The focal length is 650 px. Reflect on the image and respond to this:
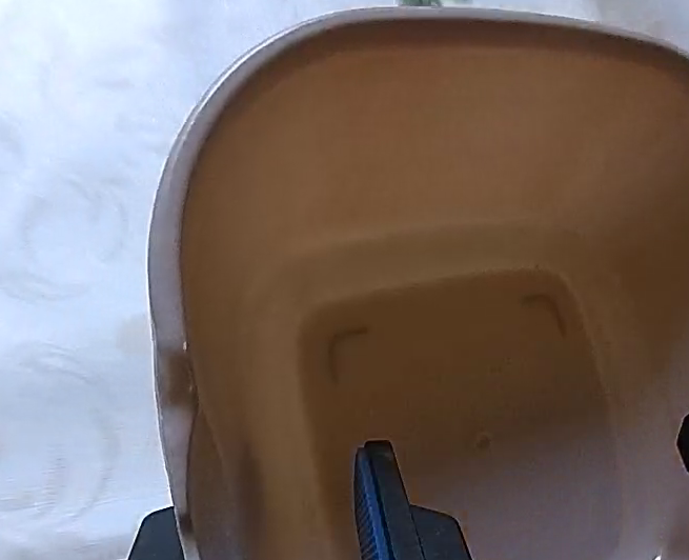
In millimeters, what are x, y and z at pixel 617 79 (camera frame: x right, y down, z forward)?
(65, -48, 140)

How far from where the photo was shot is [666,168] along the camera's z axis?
6.11 inches

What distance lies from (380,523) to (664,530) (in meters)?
0.111

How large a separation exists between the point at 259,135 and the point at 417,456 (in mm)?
86

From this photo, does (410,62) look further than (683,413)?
No

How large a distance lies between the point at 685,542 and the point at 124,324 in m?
0.166

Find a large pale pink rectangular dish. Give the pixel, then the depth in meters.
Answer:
(511, 239), 0.172 meters

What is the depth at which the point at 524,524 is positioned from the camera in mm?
155

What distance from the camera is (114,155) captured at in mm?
186

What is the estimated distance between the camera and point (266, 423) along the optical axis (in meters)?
0.138

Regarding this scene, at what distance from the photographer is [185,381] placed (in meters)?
0.079

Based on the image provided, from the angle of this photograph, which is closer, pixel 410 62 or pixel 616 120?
pixel 410 62

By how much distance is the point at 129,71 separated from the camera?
0.199 meters

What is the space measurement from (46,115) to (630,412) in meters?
0.196

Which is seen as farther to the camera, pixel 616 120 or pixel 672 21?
pixel 672 21

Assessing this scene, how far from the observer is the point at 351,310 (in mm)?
155

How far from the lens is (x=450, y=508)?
15.1 centimetres

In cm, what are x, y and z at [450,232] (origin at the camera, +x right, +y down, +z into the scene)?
(2.7, -1.2, 16.5)
